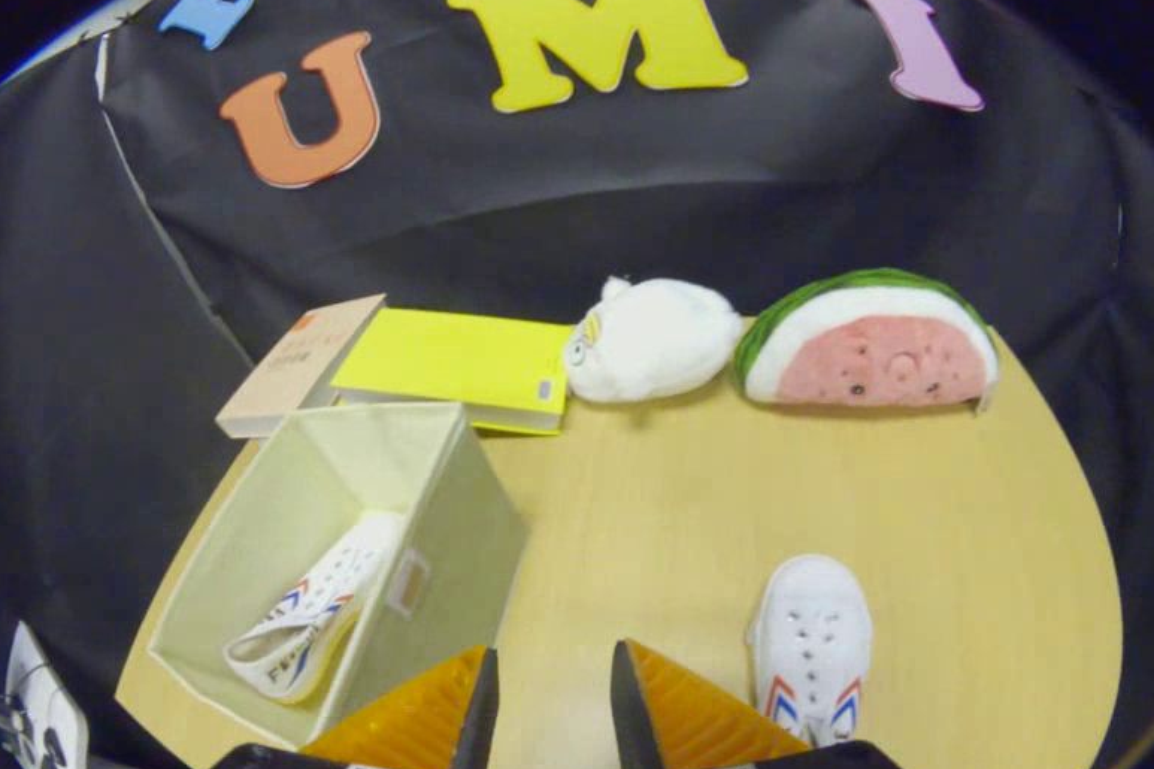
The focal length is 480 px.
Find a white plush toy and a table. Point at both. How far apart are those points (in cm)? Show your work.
White plush toy: at (651, 339), depth ~ 46.4 cm
Table: at (665, 500), depth ~ 44.0 cm
Gap in the image plane ~ 18.2 cm
Depth gap = 46.4 - 44.0 = 2.4 cm
Distance = sqrt(gap in the image plane**2 + depth gap**2) = sqrt(18.2**2 + 2.4**2) = 18.4 cm
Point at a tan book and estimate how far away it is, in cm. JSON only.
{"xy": [297, 365], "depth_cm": 54.7}
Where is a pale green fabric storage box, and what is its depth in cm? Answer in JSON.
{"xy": [463, 533], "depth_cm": 33.0}
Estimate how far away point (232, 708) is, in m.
0.197
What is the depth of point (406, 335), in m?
0.551
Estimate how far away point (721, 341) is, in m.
0.466
